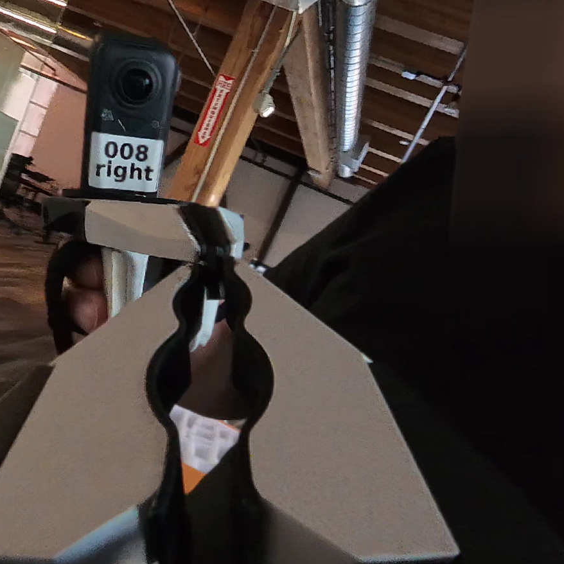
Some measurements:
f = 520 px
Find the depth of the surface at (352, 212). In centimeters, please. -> 42.9 cm.
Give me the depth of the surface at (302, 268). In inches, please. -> 16.7 in.
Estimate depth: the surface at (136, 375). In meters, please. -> 0.089 m.
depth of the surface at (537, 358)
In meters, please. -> 0.267 m.
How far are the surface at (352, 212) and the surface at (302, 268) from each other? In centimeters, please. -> 6.0 cm.
